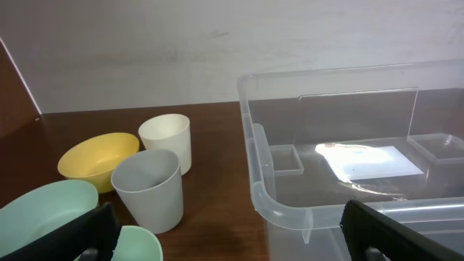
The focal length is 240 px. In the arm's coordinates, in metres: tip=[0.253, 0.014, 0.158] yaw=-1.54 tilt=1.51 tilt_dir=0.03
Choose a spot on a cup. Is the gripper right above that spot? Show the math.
Cup: at (164, 130)
Where the gripper would land: below the image
Gap right in the image ≈ -0.115 m
Gap up in the image ≈ 0.263 m
Image right, in the arm's axes = (cos(yaw), sin(yaw)) = (cos(-1.54), sin(-1.54)) = (0.031, -1.000)
Image up, in the arm's axes = (-sin(yaw), cos(yaw)) = (1.000, 0.031)
Move = gap right × image right + gap up × image up = -0.115 × (0.031, -1.000) + 0.263 × (1.000, 0.031) = (0.259, 0.123) m
New position = tip + move = (0.253, 0.014) + (0.259, 0.123) = (0.512, 0.137) m
Distance to move = √(0.259² + 0.123²) = 0.287 m
Lined up (within 0.02 m)? 0.287 ≥ 0.02, so no
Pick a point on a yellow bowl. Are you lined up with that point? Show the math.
Yellow bowl: at (89, 162)
Where the gripper would land: below the image
Gap right in the image ≈ -0.255 m
Gap up in the image ≈ 0.256 m
Image right, in the arm's axes = (cos(yaw), sin(yaw)) = (cos(-1.54), sin(-1.54)) = (0.031, -1.000)
Image up, in the arm's axes = (-sin(yaw), cos(yaw)) = (1.000, 0.031)
Move = gap right × image right + gap up × image up = -0.255 × (0.031, -1.000) + 0.256 × (1.000, 0.031) = (0.248, 0.263) m
New position = tip + move = (0.253, 0.014) + (0.248, 0.263) = (0.501, 0.277) m
Distance to move = √(0.248² + 0.263²) = 0.361 m
Lined up (within 0.02 m)? 0.361 ≥ 0.02, so no
